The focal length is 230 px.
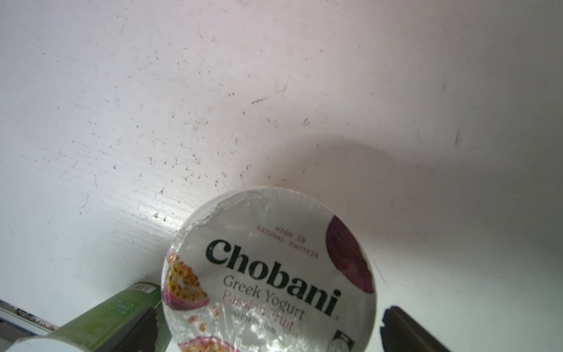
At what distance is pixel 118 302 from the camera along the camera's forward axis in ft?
0.442

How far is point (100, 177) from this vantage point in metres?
0.155

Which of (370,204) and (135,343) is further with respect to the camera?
(370,204)

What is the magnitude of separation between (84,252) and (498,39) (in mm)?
296

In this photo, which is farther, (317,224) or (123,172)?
(123,172)

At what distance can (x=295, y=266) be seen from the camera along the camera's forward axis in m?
0.099

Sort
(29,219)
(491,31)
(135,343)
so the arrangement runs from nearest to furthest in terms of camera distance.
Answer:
(135,343), (491,31), (29,219)

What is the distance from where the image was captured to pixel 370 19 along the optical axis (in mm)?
141

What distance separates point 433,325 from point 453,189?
8.7cm

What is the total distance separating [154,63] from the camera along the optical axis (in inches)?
5.76

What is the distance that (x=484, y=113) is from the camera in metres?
0.144

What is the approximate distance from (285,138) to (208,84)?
0.191ft

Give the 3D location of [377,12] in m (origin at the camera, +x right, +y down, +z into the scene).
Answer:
(0.055, -0.087, 0.140)

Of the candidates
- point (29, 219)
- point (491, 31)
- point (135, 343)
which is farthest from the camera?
point (29, 219)

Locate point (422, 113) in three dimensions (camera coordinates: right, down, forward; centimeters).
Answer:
(8.4, -3.4, 14.5)

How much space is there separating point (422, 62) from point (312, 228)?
0.116 m

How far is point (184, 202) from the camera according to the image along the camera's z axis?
15.5 centimetres

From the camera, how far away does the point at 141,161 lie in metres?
0.153

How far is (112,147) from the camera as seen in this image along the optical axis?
0.153 m

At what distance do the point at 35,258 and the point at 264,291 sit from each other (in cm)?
19.1

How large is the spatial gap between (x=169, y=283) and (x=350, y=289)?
80mm

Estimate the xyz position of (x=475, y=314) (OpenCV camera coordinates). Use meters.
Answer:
(0.127, 0.085, 0.156)

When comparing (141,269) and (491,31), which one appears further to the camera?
(141,269)
